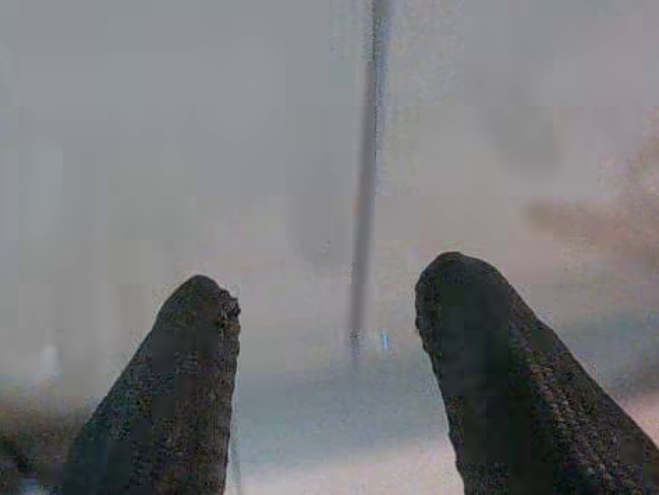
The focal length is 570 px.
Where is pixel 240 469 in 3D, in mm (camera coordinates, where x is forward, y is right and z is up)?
(621, -102, -251)

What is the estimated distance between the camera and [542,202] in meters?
0.28

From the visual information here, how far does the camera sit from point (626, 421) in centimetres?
6.5

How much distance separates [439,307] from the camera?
9.5 centimetres

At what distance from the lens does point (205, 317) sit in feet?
0.29

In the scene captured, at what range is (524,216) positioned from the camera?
0.29 m

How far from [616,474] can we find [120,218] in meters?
0.20

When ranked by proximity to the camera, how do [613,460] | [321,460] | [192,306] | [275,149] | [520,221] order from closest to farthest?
[613,460]
[192,306]
[275,149]
[520,221]
[321,460]

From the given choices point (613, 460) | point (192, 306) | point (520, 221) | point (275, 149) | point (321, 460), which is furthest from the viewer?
point (321, 460)

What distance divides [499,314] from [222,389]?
0.04 m

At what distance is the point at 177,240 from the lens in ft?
0.82

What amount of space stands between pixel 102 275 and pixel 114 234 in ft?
0.14

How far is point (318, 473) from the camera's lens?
62.3 centimetres

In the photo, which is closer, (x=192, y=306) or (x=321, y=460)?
(x=192, y=306)

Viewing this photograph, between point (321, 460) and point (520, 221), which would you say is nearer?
point (520, 221)

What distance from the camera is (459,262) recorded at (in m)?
0.09

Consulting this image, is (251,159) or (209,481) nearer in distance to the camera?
(209,481)

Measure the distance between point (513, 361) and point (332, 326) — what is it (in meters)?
0.34

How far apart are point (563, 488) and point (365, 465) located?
1.981ft

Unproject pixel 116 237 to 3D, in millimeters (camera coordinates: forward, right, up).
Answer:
(237, -93, 4)

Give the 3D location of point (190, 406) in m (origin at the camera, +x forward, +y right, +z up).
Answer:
(0.069, -0.018, -0.020)

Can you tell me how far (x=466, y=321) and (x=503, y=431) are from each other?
0.02m

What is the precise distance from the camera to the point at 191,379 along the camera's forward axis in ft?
0.24
